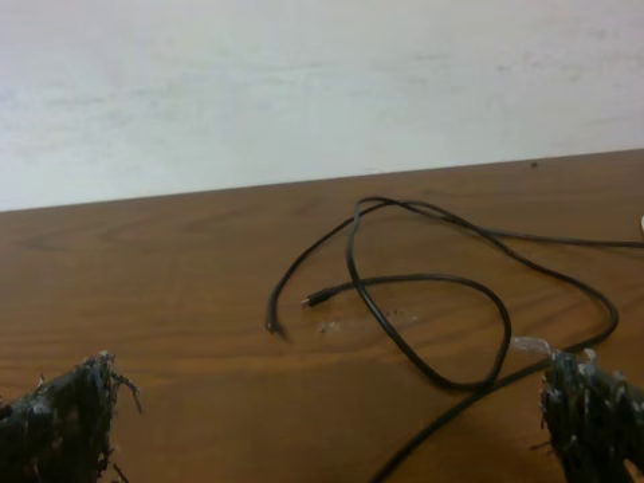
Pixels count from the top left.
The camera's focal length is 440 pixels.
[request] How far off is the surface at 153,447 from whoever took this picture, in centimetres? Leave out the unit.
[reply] 27.3
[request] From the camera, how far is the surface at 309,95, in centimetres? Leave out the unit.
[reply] 56.0
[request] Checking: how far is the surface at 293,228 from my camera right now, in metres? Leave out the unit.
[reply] 0.503
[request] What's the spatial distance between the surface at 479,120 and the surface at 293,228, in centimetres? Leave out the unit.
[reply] 30.5
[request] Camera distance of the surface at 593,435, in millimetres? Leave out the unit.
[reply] 81
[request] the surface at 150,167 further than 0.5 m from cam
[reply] yes
